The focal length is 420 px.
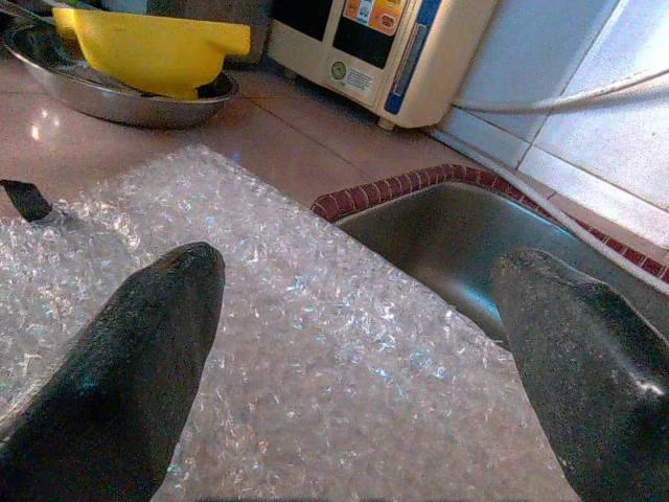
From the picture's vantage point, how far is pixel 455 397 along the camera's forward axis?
13.6 cm

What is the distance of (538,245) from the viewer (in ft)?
1.53

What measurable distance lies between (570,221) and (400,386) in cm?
39.0

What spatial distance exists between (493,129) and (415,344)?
48.1 cm

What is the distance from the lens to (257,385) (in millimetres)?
127

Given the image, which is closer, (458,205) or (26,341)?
(26,341)

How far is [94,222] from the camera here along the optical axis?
0.566 feet

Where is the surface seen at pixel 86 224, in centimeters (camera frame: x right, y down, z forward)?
(-10.0, -0.8, 17.1)

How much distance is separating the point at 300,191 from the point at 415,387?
0.20 m

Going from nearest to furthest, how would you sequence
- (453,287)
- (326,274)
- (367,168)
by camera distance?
(326,274) → (367,168) → (453,287)

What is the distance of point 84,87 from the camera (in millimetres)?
282

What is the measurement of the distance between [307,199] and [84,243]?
165mm

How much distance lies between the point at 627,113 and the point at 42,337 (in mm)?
558

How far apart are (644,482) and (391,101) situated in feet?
1.44

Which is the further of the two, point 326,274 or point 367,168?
point 367,168

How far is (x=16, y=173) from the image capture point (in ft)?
0.74

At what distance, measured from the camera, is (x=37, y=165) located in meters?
0.24

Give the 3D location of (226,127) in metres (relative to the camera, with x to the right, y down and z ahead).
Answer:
(-0.091, -0.101, 0.364)

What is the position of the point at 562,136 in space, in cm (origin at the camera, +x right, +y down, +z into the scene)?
(27.9, -12.9, 50.6)

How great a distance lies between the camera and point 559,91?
495mm

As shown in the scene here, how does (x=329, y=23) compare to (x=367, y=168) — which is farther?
(x=329, y=23)

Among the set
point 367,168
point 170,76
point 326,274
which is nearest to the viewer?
point 326,274

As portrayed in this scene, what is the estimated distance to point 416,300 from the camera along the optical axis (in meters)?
0.16
